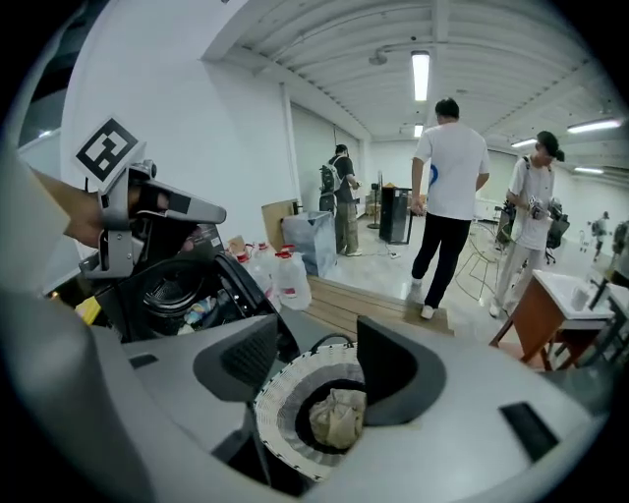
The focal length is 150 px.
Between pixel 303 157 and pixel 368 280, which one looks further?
pixel 303 157

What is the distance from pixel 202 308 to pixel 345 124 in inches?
173.53

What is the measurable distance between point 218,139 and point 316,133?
2.068 metres

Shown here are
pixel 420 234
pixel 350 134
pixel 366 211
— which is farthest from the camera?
pixel 366 211

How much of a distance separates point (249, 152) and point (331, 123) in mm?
2567

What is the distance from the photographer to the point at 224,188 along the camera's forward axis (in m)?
1.226

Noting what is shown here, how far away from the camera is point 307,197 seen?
100.39 inches

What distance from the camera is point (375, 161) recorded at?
4693mm

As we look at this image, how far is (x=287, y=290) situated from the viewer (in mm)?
1102

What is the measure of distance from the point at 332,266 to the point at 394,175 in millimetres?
4381

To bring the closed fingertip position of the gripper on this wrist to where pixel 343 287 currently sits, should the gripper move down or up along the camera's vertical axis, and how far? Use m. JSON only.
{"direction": "down", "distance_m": 0.396}

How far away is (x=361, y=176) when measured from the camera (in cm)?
466.4

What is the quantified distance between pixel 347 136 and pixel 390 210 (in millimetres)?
2716

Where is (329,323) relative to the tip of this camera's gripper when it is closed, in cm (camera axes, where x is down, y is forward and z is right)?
(59.9, 107.3, 10.5)

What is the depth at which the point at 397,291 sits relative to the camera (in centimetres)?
152.6

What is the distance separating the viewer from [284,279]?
42.82 inches

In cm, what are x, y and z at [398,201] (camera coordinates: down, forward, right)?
(-78.0, 235.3, 139.4)

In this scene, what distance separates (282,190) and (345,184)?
87.6cm

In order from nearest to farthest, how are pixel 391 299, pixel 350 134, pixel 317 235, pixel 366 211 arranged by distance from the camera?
pixel 391 299
pixel 317 235
pixel 350 134
pixel 366 211

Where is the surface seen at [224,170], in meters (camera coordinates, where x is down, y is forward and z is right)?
(-0.721, 1.183, -0.882)

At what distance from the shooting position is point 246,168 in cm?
136.9

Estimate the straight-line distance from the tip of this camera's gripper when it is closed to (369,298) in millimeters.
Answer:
1483

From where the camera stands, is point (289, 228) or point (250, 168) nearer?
point (250, 168)

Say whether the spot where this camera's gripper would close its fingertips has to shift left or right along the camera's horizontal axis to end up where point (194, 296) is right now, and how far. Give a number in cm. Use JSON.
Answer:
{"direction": "left", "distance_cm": 58.5}

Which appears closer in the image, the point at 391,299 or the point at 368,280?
the point at 391,299

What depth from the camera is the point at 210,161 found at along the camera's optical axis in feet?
3.457

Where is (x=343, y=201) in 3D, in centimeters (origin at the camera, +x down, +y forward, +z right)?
(-64.7, 208.2, 36.5)
